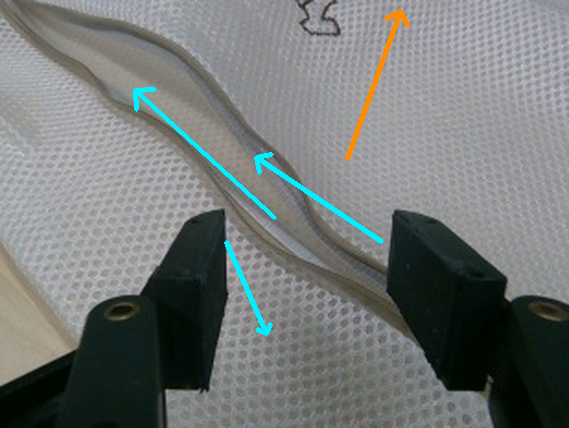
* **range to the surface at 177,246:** 0.084 metres
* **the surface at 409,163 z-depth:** 0.172 metres
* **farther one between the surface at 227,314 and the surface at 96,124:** The surface at 96,124
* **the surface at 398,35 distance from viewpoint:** 0.201 metres
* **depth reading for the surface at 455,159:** 0.174 metres
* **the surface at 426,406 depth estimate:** 0.124 metres
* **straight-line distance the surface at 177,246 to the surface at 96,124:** 0.121 metres
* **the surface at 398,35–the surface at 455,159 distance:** 0.073 metres
